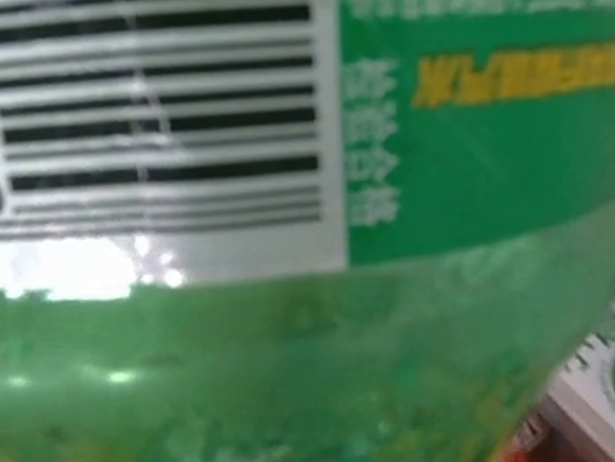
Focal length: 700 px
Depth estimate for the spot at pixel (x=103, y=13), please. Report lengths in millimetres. Approximately 39 mm.
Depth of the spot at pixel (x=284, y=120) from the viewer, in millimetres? It's about 40 mm away.
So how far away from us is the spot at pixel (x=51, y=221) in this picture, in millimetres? Roughly 43 mm from the viewpoint.
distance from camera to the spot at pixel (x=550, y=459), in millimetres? 296 mm, roughly.
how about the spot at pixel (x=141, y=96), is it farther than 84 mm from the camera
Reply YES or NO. NO.
